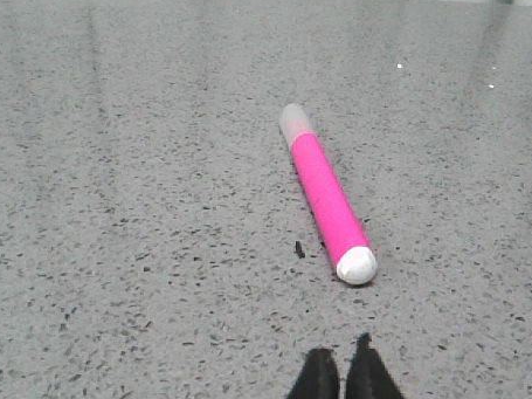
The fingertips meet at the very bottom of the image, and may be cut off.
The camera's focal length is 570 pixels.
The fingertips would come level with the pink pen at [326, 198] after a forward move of 12.8 cm.
